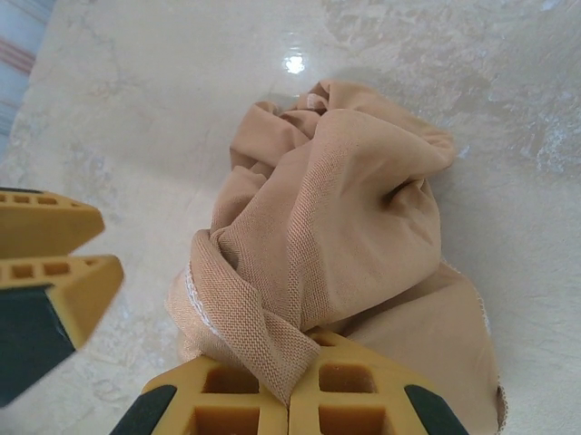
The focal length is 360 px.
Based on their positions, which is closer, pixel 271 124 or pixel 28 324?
pixel 28 324

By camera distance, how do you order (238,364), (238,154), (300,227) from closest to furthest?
(238,364) < (300,227) < (238,154)

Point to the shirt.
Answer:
(336, 208)

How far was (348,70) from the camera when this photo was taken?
0.991ft

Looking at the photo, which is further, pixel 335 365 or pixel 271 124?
pixel 271 124

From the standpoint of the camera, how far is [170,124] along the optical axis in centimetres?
38.1

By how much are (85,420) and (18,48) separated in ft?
1.819

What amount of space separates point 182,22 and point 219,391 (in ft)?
1.407

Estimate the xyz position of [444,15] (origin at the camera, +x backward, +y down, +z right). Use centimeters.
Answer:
(-27.5, -15.5, 12.1)

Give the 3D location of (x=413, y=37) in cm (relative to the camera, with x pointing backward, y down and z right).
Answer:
(-28.2, -14.2, 10.0)

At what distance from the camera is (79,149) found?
441 millimetres

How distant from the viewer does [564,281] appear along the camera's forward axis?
21.5 centimetres

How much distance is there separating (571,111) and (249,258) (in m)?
0.251

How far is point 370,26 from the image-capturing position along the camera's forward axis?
0.300 meters

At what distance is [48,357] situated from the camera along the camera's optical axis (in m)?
0.148

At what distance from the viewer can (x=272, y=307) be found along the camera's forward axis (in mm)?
81

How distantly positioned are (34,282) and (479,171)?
261 millimetres

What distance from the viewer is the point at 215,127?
353 mm
